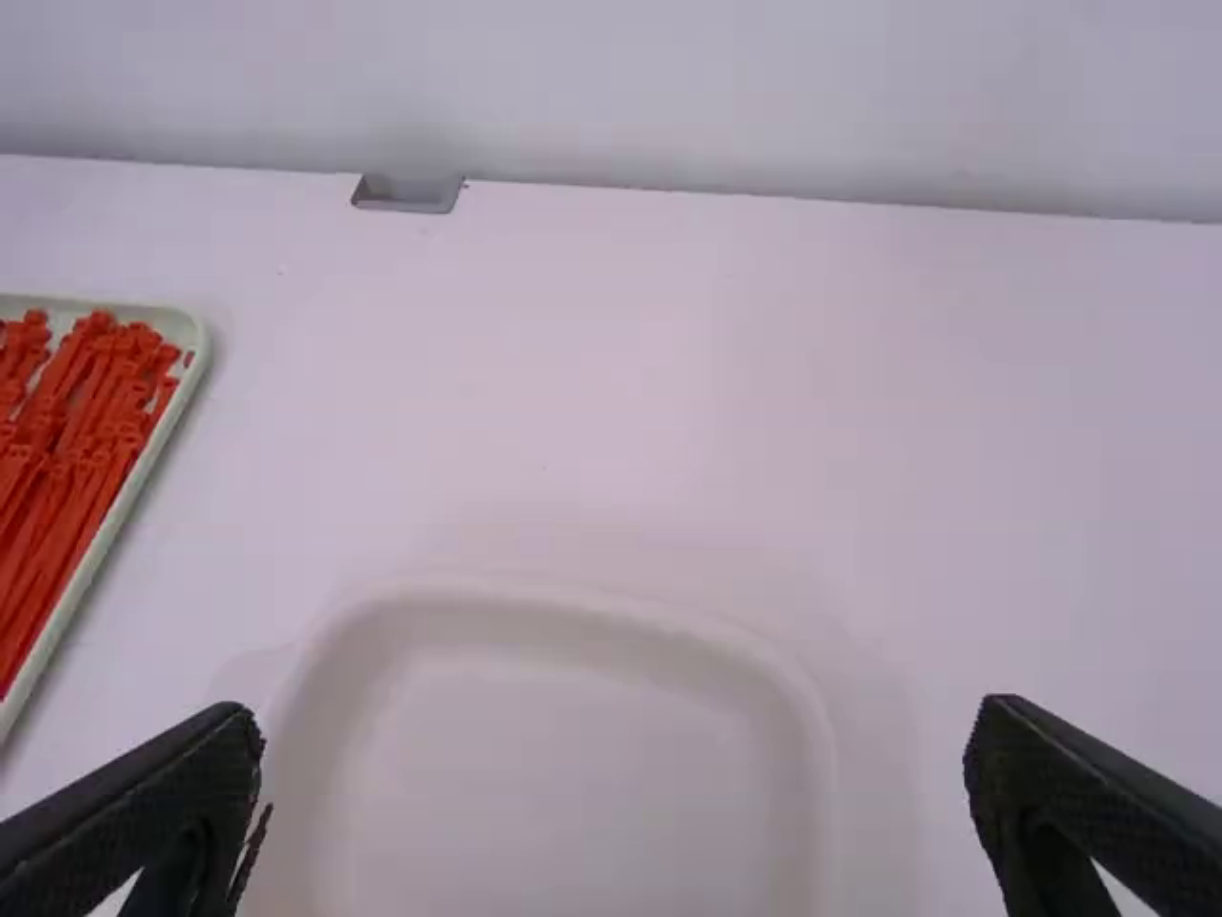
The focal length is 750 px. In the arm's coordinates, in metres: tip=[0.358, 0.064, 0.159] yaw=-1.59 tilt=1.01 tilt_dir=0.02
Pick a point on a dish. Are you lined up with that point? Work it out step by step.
Dish: at (556, 747)
Spot straight below the gripper: (654, 860)
Error right in the image ≈ -0.036 m
Error up in the image ≈ 0.037 m
Image right, in the arm's axes = (cos(yaw), sin(yaw)) = (cos(-1.59), sin(-1.59)) = (-0.019, -1.000)
Image up, in the arm's axes = (-sin(yaw), cos(yaw)) = (1.000, -0.019)
Move = error right × image right + error up × image up = -0.036 × (-0.019, -1.000) + 0.037 × (1.000, -0.019) = (0.038, 0.035) m
New position = tip + move = (0.358, 0.064) + (0.038, 0.035) = (0.396, 0.099) m
Length of the move = √(0.038² + 0.035²) = 0.052 m
Lined up (within 0.02 m)? 0.052 ≥ 0.02, so no
